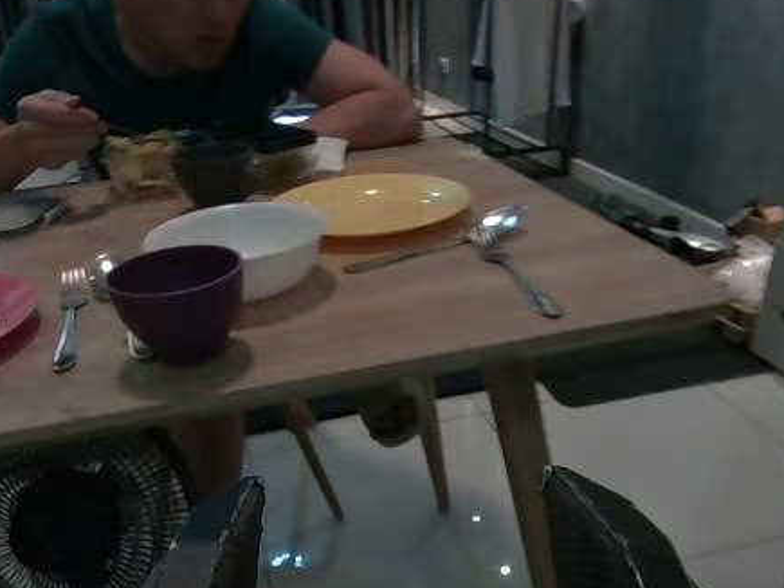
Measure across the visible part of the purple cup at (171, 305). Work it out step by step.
Physical size ≈ 8.6 cm
Opposite edges: (114, 305), (238, 305)
Size in pixels = 238 - 114 = 124 px
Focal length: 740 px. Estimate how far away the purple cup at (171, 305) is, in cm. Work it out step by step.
Distance from the camera = focal length * physical size / size in pixels = 740 * 8.6 / 124 = 51.3 cm
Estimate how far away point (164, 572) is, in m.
0.087
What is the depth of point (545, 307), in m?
0.577
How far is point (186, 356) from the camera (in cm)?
54.1
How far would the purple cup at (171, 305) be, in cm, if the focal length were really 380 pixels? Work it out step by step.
Distance from the camera = focal length * physical size / size in pixels = 380 * 8.6 / 124 = 26.4 cm
